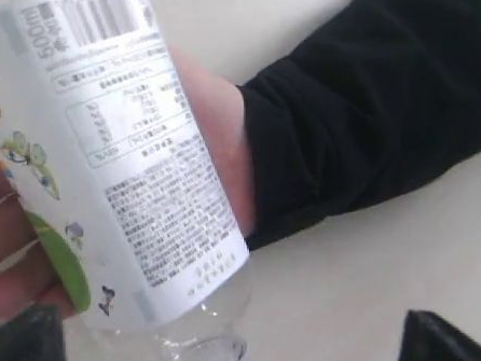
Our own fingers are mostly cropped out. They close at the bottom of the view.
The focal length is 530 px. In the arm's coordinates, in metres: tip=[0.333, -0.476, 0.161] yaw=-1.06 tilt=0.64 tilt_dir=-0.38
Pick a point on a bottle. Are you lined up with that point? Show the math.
Bottle: pixel (107, 154)
Going straight down, the gripper lands at: (160, 314)
Gap right in the image ≈ -0.018 m
Gap up in the image ≈ 0.046 m
Image right, in the arm's axes = (cos(yaw), sin(yaw)) = (cos(-1.06), sin(-1.06)) = (0.489, -0.872)
Image up, in the arm's axes = (-sin(yaw), cos(yaw)) = (0.872, 0.489)
Move = gap right * image right + gap up * image up = -0.018 * (0.489, -0.872) + 0.046 * (0.872, 0.489) = (0.031, 0.038) m
New position = tip + move = (0.333, -0.476) + (0.031, 0.038) = (0.364, -0.438) m
Distance to move = sqrt(0.031^2 + 0.038^2) = 0.049 m
Lined up (within 0.02 m)? 0.049 >= 0.02, so no
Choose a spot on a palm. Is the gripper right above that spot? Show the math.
Palm: pixel (215, 133)
Going straight down, the gripper lands at: (160, 314)
Gap right in the image ≈ 0.041 m
Gap up in the image ≈ 0.064 m
Image right, in the arm's axes = (cos(yaw), sin(yaw)) = (cos(-1.06), sin(-1.06)) = (0.489, -0.872)
Image up, in the arm's axes = (-sin(yaw), cos(yaw)) = (0.872, 0.489)
Move = gap right * image right + gap up * image up = 0.041 * (0.489, -0.872) + 0.064 * (0.872, 0.489) = (0.076, -0.004) m
New position = tip + move = (0.333, -0.476) + (0.076, -0.004) = (0.409, -0.480) m
Distance to move = sqrt(0.076^2 + (-0.004)^2) = 0.076 m
Lined up (within 0.02 m)? 0.076 >= 0.02, so no
